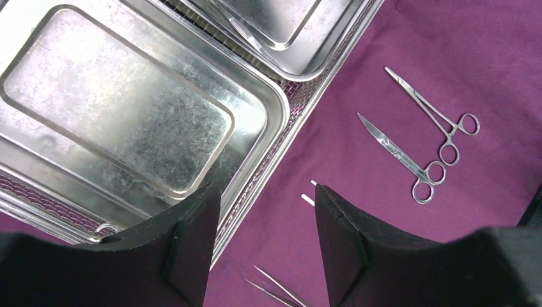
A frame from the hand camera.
I want to know how far the spot at (80, 91) is from the camera. Round it. Spell it out. Answer: Twenty-three centimetres.
Looking at this photo, what's the depth of the spot at (253, 247)? Round it. Spell it out. Answer: Twenty-seven centimetres.
Of the spot at (155, 180) and the spot at (506, 76), which one is farther from the camera? Answer: The spot at (506, 76).
